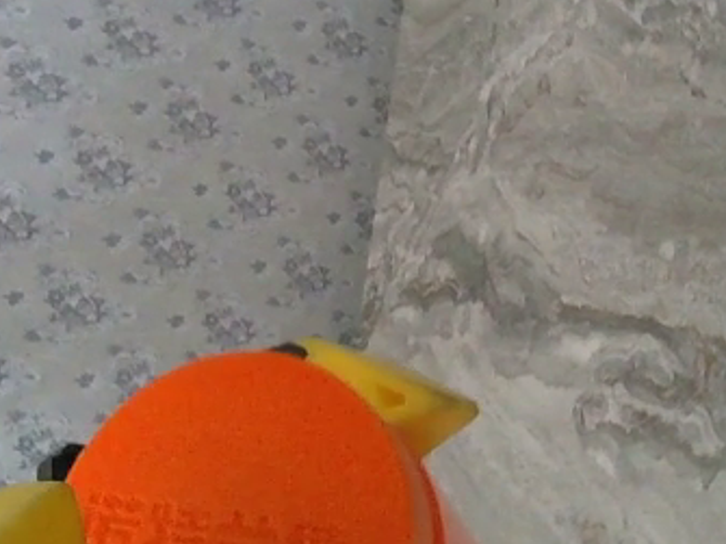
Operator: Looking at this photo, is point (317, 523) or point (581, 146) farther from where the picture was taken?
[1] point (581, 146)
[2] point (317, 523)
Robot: 1
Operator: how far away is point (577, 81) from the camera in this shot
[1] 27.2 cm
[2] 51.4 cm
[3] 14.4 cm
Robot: 2
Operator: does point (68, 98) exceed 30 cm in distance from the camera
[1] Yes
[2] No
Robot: 1
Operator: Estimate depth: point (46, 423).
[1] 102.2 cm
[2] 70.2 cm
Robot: 2
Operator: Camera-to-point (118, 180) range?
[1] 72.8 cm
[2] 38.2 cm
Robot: 1
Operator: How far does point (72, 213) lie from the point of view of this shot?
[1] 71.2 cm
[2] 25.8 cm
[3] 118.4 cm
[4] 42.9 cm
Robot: 1
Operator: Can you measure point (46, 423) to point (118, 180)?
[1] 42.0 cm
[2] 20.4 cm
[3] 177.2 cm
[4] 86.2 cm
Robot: 2
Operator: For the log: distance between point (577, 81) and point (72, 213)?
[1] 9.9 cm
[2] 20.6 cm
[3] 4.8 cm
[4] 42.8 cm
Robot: 4
